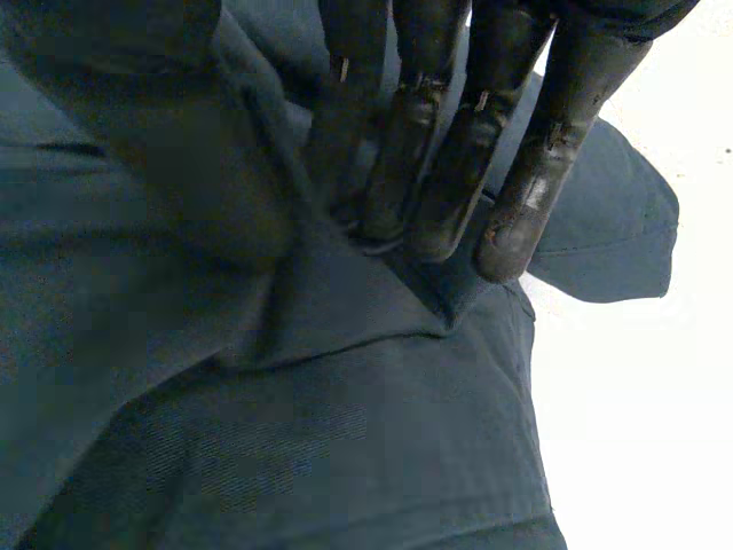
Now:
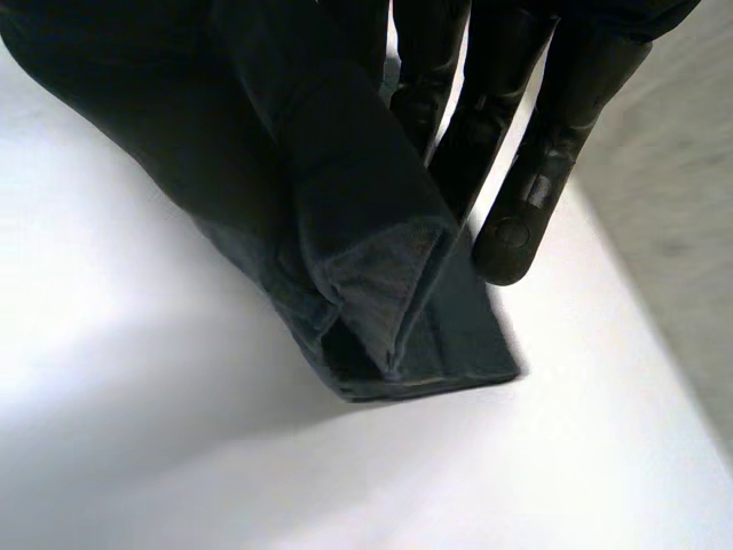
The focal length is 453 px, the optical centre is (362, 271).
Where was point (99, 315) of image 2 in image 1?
out of view
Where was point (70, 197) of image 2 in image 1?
out of view
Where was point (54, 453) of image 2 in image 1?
out of view
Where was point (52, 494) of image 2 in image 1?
out of view
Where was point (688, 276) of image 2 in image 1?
out of view
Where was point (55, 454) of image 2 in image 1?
out of view
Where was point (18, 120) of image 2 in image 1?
out of view
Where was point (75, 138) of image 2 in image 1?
out of view
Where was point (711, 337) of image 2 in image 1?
out of view
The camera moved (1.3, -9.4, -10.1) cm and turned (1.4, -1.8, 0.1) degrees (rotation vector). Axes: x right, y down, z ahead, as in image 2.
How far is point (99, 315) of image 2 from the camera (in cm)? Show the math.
Match in image 1: out of view, so can't triangulate
Depth by eye ≈ 25.4 cm
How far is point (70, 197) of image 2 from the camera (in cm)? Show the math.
Match in image 1: out of view, so can't triangulate
Depth by eye ≈ 26.8 cm
